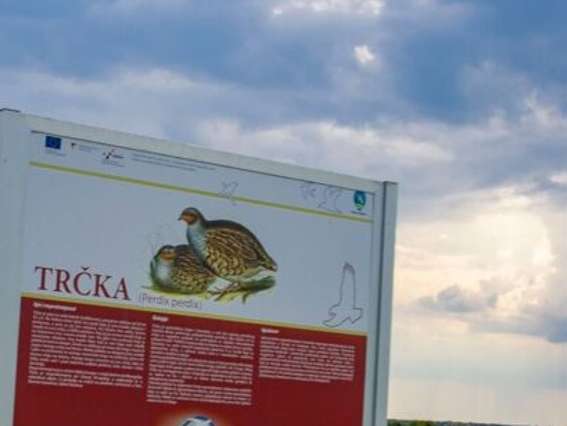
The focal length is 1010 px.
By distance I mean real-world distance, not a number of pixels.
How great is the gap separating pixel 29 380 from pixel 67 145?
1744mm

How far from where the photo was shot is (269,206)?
830cm

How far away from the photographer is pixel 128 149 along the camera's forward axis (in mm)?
7592

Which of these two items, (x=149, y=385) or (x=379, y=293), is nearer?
(x=149, y=385)

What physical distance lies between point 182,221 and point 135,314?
0.84m

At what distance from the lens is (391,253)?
890cm

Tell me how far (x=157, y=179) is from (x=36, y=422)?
2059 millimetres

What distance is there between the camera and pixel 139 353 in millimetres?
7341

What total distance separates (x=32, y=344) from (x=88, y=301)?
0.52m

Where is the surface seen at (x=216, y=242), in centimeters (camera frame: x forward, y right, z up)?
(788, -52, -23)

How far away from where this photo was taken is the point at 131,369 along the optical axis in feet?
23.9

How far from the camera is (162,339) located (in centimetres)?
747

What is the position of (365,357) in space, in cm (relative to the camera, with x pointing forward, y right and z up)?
(862, 69, -123)

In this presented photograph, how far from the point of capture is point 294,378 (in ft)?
26.7

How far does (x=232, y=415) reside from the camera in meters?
7.72

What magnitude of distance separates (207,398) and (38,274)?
1.62 meters

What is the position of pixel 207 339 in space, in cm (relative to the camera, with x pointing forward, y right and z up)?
(768, -58, -96)

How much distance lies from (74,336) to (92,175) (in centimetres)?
120

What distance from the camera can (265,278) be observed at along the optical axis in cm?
811

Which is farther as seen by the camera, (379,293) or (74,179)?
(379,293)
